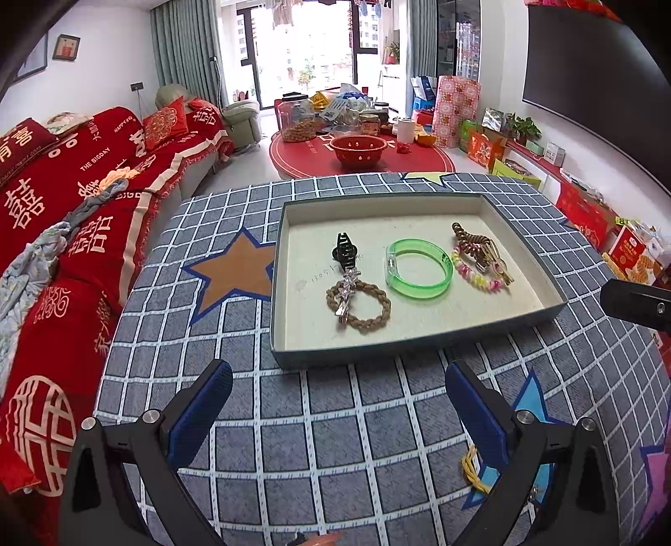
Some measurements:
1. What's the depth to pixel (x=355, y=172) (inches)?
28.4 inches.
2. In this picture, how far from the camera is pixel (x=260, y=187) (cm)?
42.7 centimetres.
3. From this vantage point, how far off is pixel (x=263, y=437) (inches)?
6.5 inches.
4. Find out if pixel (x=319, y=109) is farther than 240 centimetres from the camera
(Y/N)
N.
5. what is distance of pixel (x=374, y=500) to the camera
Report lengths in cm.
13.1 centimetres.
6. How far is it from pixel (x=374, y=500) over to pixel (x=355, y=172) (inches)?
30.2 inches.
